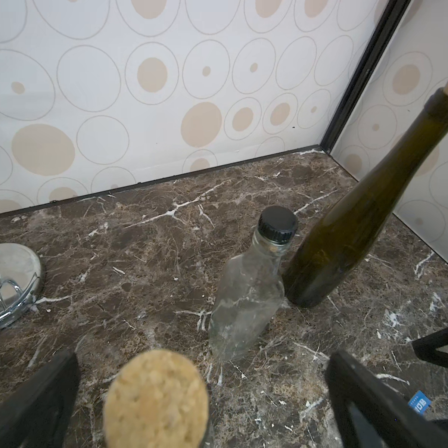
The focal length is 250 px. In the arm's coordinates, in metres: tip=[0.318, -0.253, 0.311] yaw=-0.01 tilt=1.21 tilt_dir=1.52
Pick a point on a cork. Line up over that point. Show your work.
Cork: at (156, 400)
Going straight down, the gripper lands at: (176, 436)
Offset right in the picture ≈ -0.014 m
Offset up in the picture ≈ -0.017 m, ignoring height (the point only appears above the landing spot because of the viewpoint)
Picture right, in the arm's axes = (cos(yaw), sin(yaw)) = (cos(-0.01), sin(-0.01)) = (1.000, -0.010)
Picture up, in the arm's axes = (-sin(yaw), cos(yaw)) = (0.010, 1.000)
Move = offset right × picture right + offset up × picture up = -0.014 × (1.000, -0.010) + (-0.017) × (0.010, 1.000) = (-0.014, -0.017) m
Target = tip + move = (0.318, -0.253) + (-0.014, -0.017) = (0.304, -0.270) m
Distance to move = √((-0.014)² + (-0.017)²) = 0.022 m
Lined up before the move (within 0.02 m)? 0.022 ≥ 0.02, so no
